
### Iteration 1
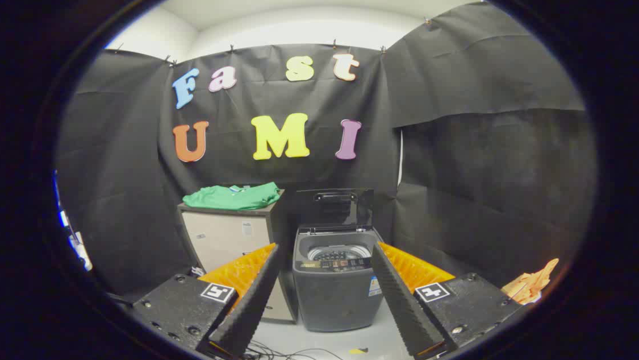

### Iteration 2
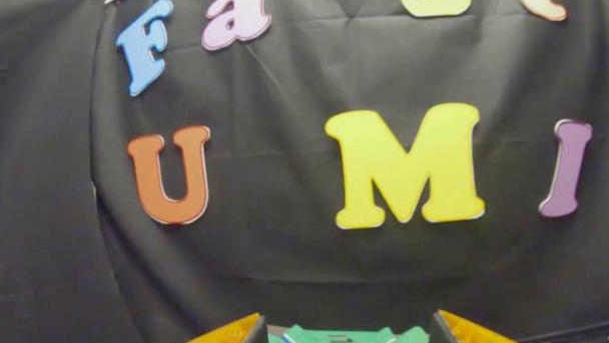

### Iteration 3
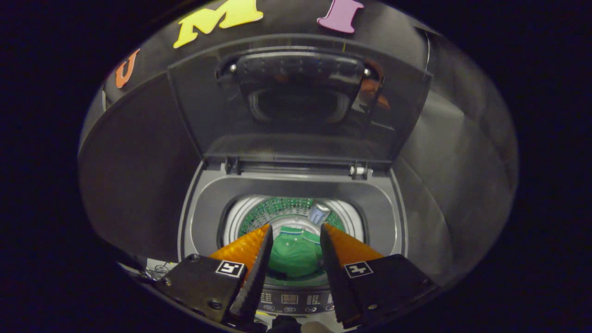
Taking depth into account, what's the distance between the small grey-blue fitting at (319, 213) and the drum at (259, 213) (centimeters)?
11.7
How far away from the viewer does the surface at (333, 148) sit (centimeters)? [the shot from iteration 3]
23.8
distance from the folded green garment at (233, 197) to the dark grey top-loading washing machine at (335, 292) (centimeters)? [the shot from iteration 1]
55.1
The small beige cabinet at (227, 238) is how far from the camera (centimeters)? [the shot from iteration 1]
58.0
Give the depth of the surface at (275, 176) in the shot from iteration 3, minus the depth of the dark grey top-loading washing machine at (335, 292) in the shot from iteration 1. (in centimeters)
-28.6
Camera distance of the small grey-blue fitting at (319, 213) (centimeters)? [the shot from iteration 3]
27.1
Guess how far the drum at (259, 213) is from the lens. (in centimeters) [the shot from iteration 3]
27.3
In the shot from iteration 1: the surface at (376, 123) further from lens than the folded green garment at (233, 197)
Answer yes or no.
yes
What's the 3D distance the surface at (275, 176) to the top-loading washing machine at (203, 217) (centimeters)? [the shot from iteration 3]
16.4
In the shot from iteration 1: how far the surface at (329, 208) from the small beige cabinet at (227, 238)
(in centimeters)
47.8
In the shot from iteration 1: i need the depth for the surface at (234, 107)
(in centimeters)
102.0
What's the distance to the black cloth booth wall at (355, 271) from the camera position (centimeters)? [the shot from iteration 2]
78.9
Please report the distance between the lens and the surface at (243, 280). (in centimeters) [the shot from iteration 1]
9.0
